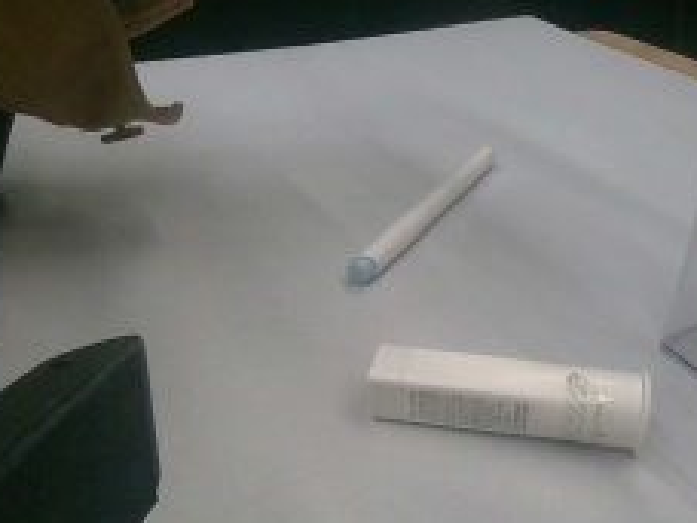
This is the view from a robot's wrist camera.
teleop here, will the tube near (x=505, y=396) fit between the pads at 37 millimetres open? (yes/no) yes
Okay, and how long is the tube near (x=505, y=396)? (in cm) Roughly 9 centimetres.
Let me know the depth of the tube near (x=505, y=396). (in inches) That's 8 inches.
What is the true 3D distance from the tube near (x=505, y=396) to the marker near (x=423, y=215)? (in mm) Looks like 140 millimetres.
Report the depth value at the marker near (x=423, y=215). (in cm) About 33 centimetres.
